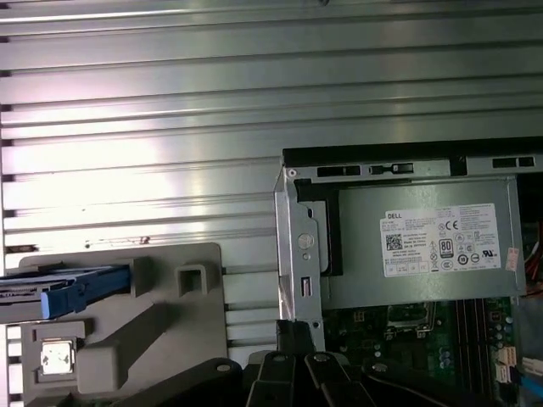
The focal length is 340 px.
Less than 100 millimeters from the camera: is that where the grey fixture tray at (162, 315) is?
no
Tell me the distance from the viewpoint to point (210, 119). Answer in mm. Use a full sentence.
From the viewpoint of this photo, point (210, 119) is 377 millimeters away.
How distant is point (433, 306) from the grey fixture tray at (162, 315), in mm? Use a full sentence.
distance from the grey fixture tray at (162, 315) to point (433, 306) is roughly 281 millimeters
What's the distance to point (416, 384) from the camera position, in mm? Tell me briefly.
In camera coordinates, point (416, 384) has a depth of 95 millimeters.
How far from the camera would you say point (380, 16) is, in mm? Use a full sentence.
From the look of it, point (380, 16) is 387 millimeters from the camera.
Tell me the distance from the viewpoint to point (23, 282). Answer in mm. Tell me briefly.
Point (23, 282) appears at a camera distance of 226 millimeters.
